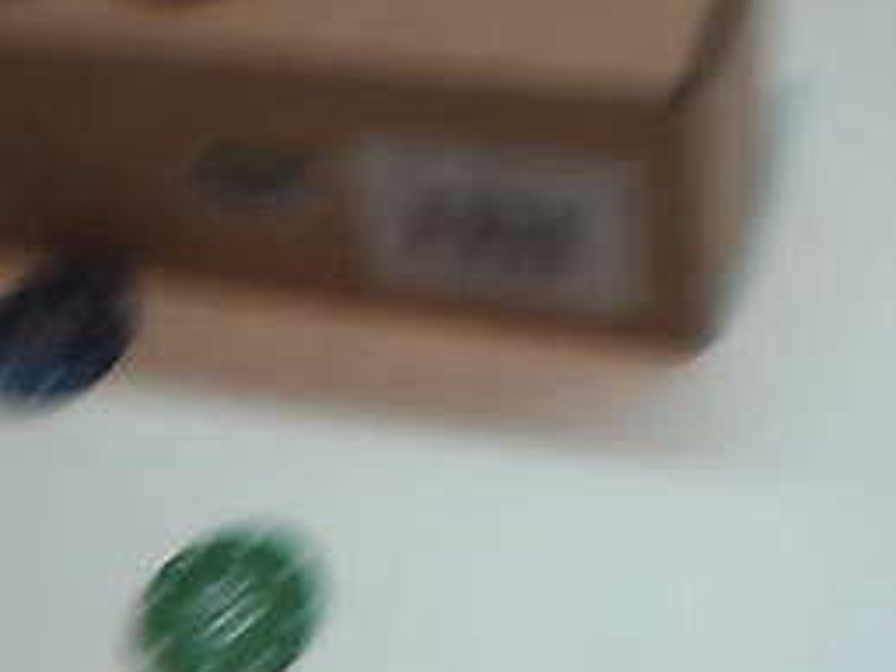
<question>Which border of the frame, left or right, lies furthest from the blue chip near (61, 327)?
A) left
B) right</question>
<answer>B</answer>
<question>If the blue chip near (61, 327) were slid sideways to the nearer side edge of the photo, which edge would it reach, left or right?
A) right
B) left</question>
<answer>B</answer>
